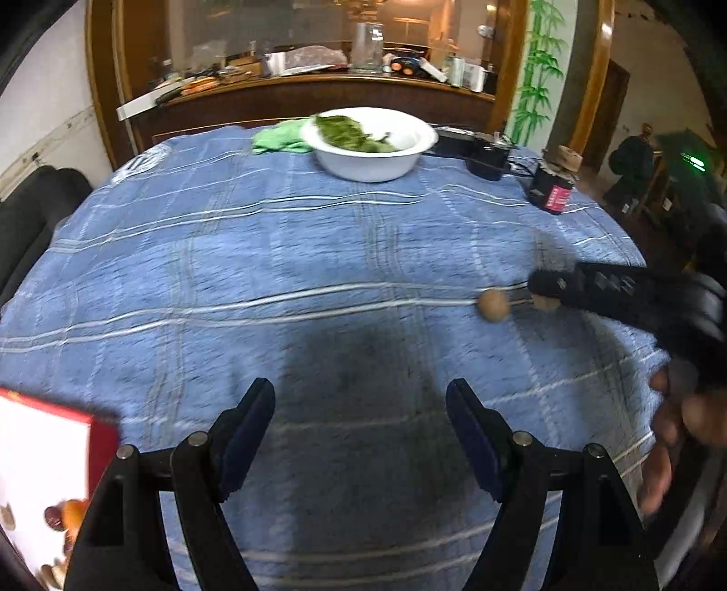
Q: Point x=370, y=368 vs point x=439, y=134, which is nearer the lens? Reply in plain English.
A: Of point x=439, y=134 and point x=370, y=368, the one nearer the lens is point x=370, y=368.
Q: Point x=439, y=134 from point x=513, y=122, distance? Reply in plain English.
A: distance from point x=439, y=134 to point x=513, y=122 is roughly 19.9in
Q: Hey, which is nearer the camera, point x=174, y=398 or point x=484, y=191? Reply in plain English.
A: In the depth comparison of point x=174, y=398 and point x=484, y=191, the closer one is point x=174, y=398.
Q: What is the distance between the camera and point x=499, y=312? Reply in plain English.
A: Along the camera's viewing axis, point x=499, y=312 is 6.3in out.
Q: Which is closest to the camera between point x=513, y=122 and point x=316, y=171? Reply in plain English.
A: Of point x=513, y=122 and point x=316, y=171, the camera is closer to point x=316, y=171.
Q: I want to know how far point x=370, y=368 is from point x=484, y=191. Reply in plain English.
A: Point x=370, y=368 and point x=484, y=191 are 10.0in apart.
